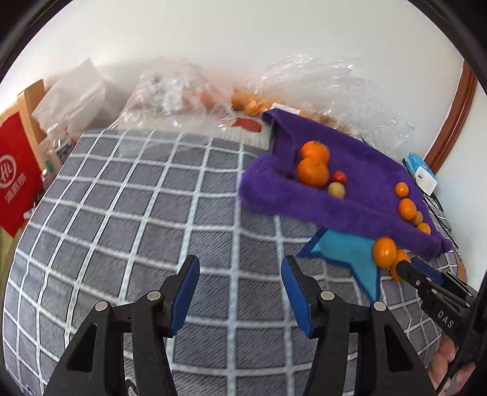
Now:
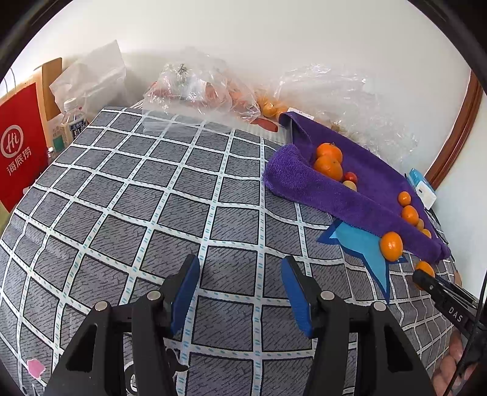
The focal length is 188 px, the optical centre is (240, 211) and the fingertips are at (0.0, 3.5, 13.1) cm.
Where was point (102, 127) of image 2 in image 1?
[83, 155]
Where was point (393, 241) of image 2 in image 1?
[385, 248]
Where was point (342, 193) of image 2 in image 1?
[325, 202]
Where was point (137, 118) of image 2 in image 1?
[114, 140]
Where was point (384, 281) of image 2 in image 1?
[373, 290]
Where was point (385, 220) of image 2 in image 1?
[376, 224]
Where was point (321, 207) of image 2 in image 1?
[304, 217]
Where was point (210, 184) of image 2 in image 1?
[185, 206]
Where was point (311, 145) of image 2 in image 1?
[295, 145]
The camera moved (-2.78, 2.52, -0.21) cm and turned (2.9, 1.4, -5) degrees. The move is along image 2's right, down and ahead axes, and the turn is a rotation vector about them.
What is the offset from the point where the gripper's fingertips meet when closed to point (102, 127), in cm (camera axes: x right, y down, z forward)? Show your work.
Same point in image 1: (83, 155)
Lens distortion: too large to triangulate
Depth by eye ≈ 18.1 cm
Right of the camera ≈ -18.5 cm
Down from the camera ≈ -11.3 cm
From the fingertips = (right, down, depth) - fingertips = (-18.5, -11.3, 18.1) - (0.0, 3.5, 13.1) = (-18.5, -14.8, 5.0) cm
Between the fingers? no
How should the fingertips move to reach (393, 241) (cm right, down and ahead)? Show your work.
Same point in image 1: (385, 248)
Lens distortion: too large to triangulate
Depth by eye ≈ 16.4 cm
Right of the camera ≈ 17.9 cm
Down from the camera ≈ 3.5 cm
From the fingertips = (right, down, depth) - fingertips = (17.9, 3.5, 16.4) - (0.0, 3.5, 13.1) = (17.9, 0.0, 3.3) cm
Between the fingers? no
